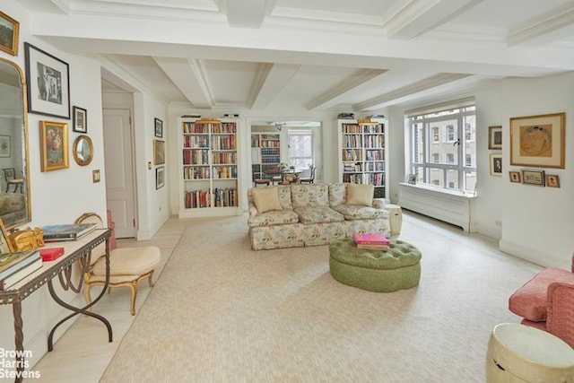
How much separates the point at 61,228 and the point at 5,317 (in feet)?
1.98

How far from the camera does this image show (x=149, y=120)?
18.5ft

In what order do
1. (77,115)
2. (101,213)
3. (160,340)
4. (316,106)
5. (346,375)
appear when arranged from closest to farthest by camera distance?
(346,375), (160,340), (77,115), (101,213), (316,106)

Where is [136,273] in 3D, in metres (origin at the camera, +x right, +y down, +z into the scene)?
(-1.35, 0.73, 2.90)

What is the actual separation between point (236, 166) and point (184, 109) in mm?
1759

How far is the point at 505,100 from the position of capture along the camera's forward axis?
4.29 m

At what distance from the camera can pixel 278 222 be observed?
15.6 feet

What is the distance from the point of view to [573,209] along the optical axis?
3621 mm

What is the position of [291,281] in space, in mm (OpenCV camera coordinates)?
(44, 987, 3564)

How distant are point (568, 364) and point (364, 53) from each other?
2616mm

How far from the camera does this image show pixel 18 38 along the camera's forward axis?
215cm

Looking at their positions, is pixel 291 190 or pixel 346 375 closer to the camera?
pixel 346 375

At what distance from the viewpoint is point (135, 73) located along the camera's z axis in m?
4.55

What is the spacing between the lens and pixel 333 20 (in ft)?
9.20

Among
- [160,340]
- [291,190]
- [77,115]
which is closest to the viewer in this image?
[160,340]

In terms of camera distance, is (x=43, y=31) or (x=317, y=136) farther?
(x=317, y=136)

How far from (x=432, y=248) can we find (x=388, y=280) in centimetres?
175

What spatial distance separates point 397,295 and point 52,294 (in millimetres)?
2873

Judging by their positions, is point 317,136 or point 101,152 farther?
point 317,136

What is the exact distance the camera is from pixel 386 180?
809 centimetres

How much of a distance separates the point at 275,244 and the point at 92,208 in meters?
2.42

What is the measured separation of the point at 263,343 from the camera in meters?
2.41

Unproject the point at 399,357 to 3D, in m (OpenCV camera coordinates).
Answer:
(0.77, 1.13, 2.21)
